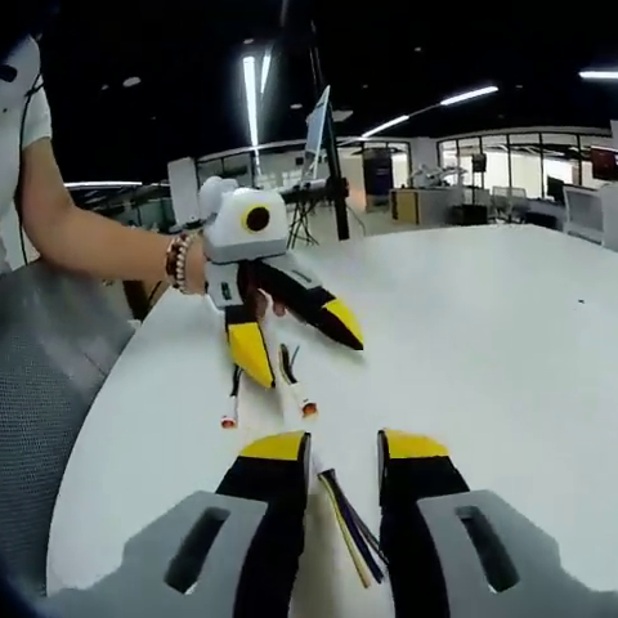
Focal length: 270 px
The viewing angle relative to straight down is 66°.
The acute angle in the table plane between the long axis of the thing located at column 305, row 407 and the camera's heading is 8°.
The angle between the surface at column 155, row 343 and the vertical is 90°.
